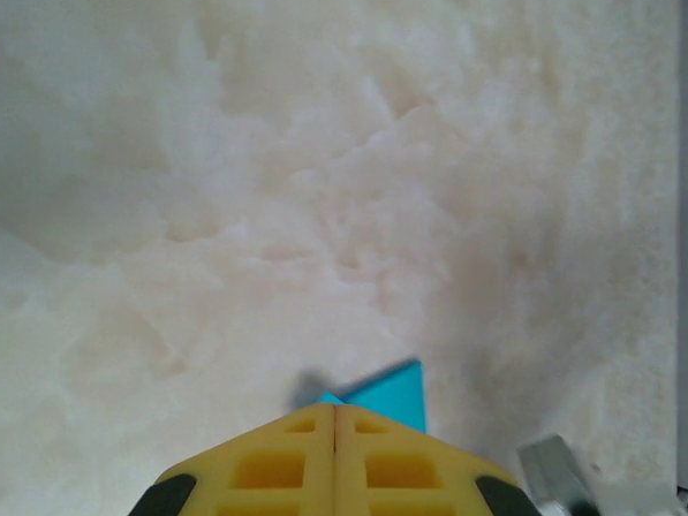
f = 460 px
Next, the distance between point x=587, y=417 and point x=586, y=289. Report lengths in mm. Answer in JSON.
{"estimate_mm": 110}
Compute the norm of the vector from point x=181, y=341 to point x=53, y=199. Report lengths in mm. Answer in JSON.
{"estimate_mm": 58}
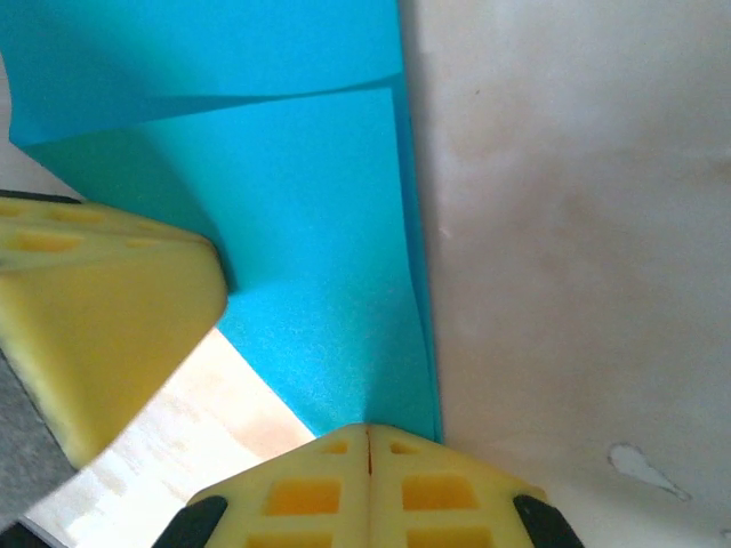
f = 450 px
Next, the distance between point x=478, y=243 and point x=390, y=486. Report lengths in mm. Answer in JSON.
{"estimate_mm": 38}
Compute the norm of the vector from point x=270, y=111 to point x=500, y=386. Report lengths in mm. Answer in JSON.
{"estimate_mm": 58}
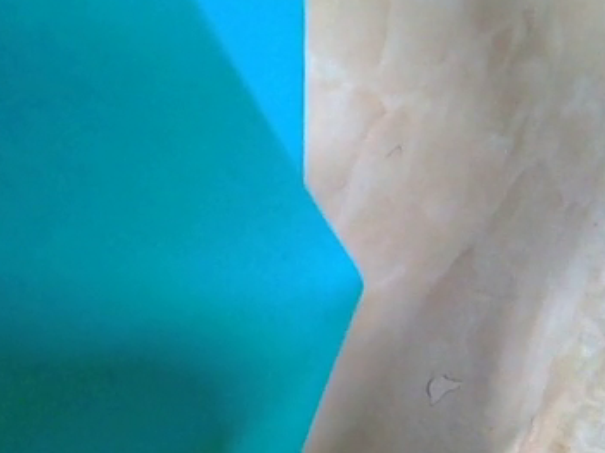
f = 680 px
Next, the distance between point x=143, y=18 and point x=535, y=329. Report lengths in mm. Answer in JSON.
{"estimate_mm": 152}
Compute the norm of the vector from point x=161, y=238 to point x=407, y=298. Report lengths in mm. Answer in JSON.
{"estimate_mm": 66}
